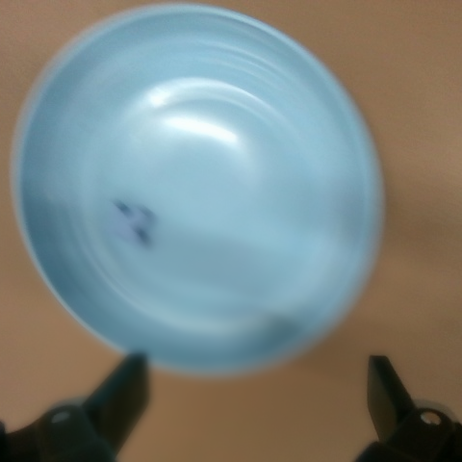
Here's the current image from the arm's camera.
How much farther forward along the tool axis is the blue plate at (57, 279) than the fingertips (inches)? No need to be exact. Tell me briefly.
2 in ahead.
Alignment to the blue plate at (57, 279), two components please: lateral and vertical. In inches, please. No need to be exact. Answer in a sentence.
Move the gripper 5 in left and 1 in up.
